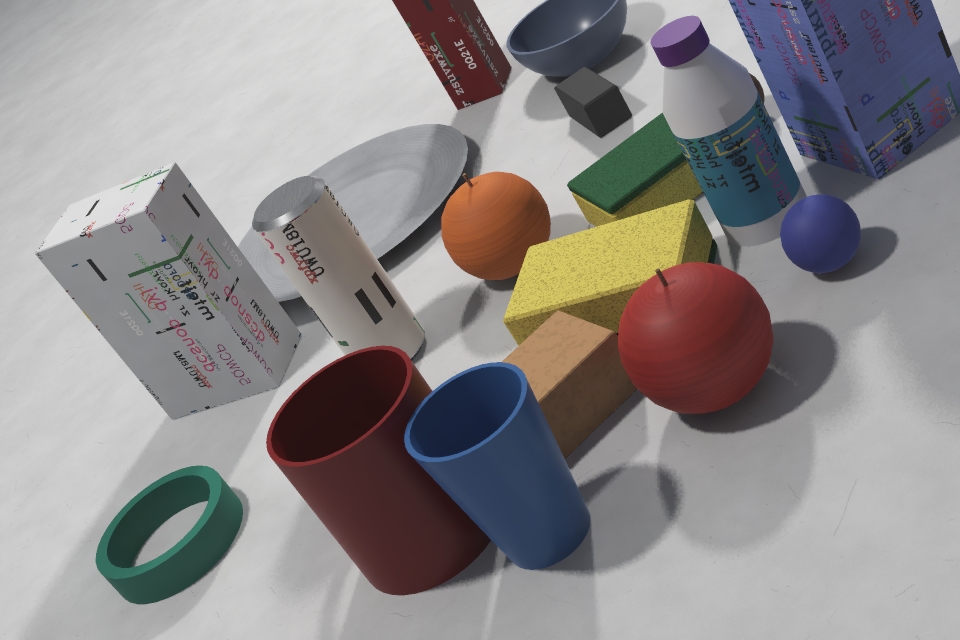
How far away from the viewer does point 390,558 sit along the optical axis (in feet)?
2.443

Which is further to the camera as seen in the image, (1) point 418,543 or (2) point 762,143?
(2) point 762,143

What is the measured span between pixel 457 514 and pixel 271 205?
0.259m

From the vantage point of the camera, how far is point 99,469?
104.7cm

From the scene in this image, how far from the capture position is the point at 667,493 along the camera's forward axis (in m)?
0.721

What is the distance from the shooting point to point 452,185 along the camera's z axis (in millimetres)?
1084

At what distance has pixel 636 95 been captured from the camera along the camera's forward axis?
1080mm

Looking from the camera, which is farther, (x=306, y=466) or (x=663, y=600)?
(x=306, y=466)

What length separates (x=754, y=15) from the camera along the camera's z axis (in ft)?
2.726

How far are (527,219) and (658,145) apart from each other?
9.7 cm

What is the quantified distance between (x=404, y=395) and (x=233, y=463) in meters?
0.276

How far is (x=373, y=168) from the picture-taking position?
47.41 inches

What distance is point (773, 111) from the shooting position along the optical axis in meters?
0.960

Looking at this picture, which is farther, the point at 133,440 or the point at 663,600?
the point at 133,440

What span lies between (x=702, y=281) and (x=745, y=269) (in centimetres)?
12.4

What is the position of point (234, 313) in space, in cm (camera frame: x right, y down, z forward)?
(-16.7, -0.4, 98.5)

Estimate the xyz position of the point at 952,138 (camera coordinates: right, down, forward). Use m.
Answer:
(0.272, -0.105, 0.834)
